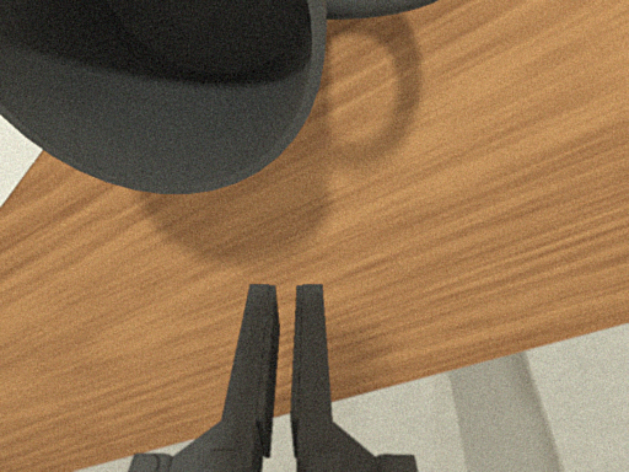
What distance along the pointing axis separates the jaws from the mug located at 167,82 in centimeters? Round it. about 9 centimetres
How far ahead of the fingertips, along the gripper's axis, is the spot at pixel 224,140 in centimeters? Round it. about 5 centimetres
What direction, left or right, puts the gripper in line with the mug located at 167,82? left
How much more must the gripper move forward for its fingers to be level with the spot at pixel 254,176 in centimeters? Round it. about 11 centimetres
